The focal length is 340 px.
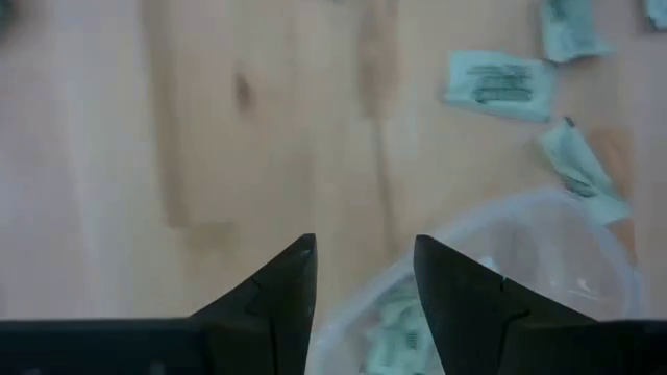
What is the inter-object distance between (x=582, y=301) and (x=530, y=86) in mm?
127

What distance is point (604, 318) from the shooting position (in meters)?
0.19

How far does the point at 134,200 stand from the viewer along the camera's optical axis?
0.18m

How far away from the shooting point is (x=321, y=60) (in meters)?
0.18

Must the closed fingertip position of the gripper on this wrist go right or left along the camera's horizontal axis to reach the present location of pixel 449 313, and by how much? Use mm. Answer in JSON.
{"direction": "right", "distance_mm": 17}

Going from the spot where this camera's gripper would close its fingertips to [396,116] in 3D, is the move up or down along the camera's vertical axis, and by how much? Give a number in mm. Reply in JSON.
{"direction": "up", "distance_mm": 59}

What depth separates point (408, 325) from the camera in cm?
18.6

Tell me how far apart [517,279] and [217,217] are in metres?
0.17

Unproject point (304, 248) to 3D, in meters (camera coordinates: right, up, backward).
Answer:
(-0.009, -0.016, -0.094)

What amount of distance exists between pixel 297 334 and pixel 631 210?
0.699ft

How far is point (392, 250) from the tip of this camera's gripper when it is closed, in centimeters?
8.0

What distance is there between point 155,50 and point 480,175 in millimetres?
185

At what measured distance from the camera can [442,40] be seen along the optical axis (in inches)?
7.10

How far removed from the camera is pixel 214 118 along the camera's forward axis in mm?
177

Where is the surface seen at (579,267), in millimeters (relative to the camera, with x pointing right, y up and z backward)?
(140, -44, -192)

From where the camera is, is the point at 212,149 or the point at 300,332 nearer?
the point at 300,332

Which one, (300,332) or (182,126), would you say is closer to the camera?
(300,332)

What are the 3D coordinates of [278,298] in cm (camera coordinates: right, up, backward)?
(-1.1, -2.1, -6.5)

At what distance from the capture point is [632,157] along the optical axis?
0.623ft

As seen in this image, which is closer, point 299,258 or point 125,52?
point 299,258

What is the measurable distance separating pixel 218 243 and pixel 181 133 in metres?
0.06

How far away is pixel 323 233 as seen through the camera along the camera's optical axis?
0.601 feet

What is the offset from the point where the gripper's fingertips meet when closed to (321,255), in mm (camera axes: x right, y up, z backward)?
(-18, -16, -74)

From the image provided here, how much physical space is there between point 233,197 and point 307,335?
0.11 metres

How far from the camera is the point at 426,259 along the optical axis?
0.307ft
